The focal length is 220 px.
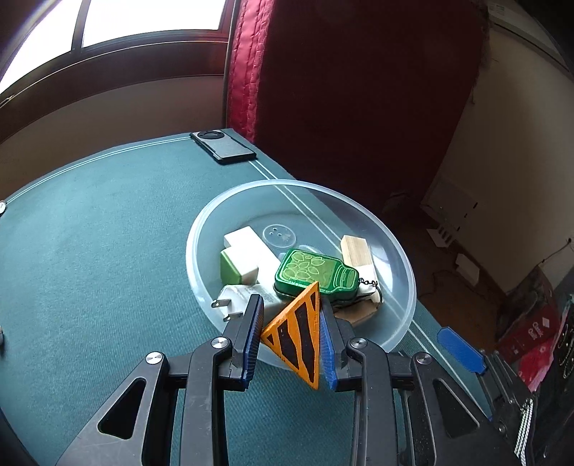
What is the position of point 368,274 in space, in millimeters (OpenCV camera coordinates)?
(85, 33, 218)

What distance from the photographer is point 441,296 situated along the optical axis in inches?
46.09

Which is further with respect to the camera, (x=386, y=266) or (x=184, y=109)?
(x=184, y=109)

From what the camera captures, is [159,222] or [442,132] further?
[442,132]

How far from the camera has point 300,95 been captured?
40.4cm

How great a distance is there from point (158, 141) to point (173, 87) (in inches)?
8.63

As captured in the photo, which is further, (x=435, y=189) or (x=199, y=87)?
(x=435, y=189)

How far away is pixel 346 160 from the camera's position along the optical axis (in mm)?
643

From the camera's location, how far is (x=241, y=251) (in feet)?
0.558

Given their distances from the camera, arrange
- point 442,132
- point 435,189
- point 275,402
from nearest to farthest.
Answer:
point 275,402
point 442,132
point 435,189

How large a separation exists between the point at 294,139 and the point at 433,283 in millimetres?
1328

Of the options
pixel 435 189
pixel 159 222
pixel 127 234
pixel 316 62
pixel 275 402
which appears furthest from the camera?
pixel 435 189

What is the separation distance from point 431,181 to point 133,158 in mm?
1981

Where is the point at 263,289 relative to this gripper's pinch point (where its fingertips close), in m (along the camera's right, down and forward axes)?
(-0.019, 0.002, 0.041)

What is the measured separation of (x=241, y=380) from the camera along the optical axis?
64mm

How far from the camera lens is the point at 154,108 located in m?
0.434

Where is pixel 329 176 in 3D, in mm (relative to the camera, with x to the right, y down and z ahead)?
(128, -202, 643)

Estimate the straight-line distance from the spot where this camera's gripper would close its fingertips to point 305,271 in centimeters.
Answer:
4.4

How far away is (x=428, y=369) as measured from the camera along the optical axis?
0.058 meters

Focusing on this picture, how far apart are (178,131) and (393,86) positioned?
2.258 ft

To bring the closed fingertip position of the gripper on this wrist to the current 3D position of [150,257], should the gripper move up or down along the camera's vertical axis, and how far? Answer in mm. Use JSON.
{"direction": "up", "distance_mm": 20}

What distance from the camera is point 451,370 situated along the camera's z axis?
16.5 cm

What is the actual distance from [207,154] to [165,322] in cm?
30.5

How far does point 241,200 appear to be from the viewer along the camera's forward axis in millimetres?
243

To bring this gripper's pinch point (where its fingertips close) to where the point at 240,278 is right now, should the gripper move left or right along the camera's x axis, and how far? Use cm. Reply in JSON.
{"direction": "left", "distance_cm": 3.3}

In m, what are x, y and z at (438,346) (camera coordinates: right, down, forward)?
(0.170, 0.118, 0.186)

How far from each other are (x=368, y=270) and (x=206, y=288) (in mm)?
161
